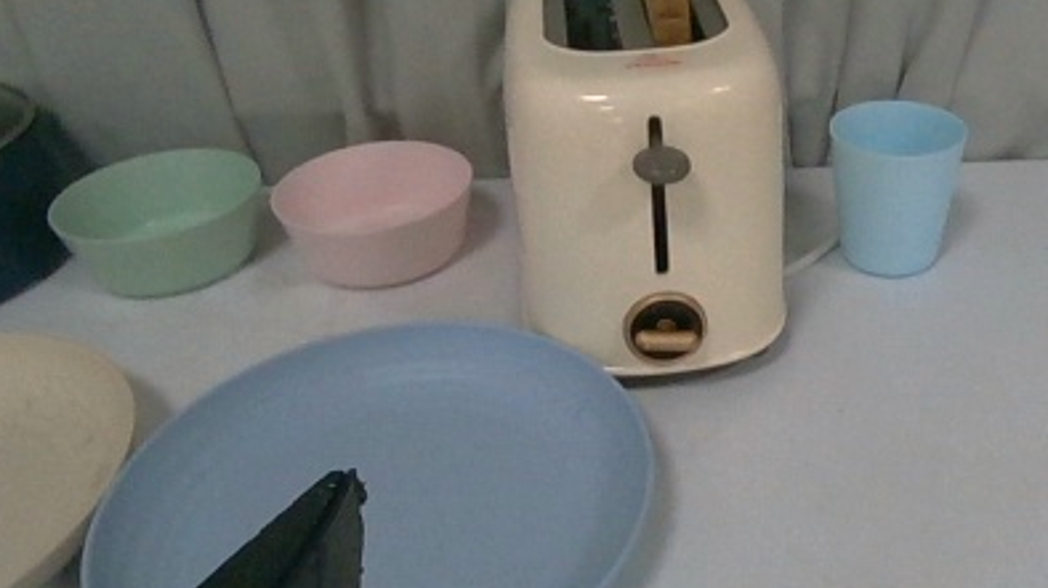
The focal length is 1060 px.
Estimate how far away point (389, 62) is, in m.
0.679
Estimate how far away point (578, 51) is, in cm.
48.8
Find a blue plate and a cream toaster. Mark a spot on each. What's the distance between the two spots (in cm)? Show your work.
Blue plate: at (501, 458), depth ≈ 48.9 cm
Cream toaster: at (645, 147), depth ≈ 46.4 cm
Gap across the image ≈ 15.6 cm
Depth gap = 48.9 − 46.4 = 2.5 cm
Total distance = √(gap across the image² + depth gap²) = √(15.6² + 2.5²) = 15.8 cm
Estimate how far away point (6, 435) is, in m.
0.506
